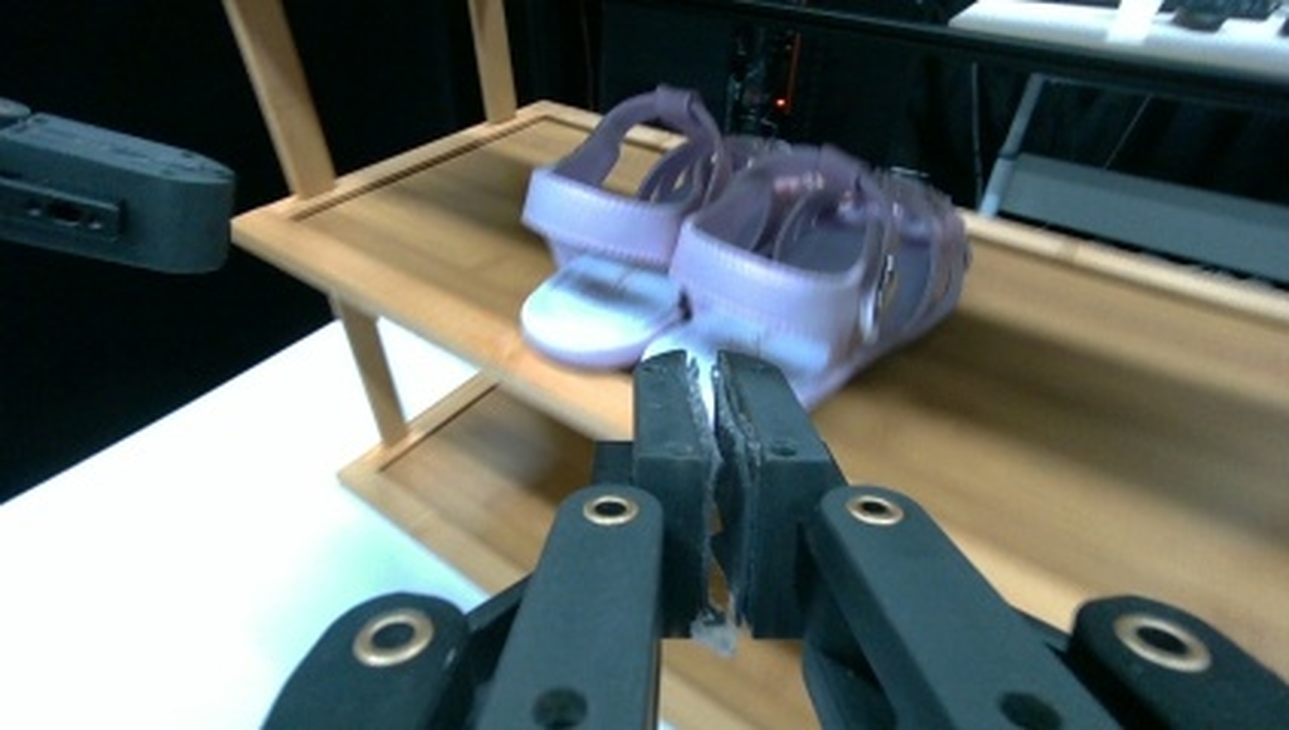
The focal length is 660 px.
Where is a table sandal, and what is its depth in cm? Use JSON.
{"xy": [603, 308], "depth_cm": 23.2}
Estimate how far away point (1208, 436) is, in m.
0.21
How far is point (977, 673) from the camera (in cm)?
4.9
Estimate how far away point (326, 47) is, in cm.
104.4
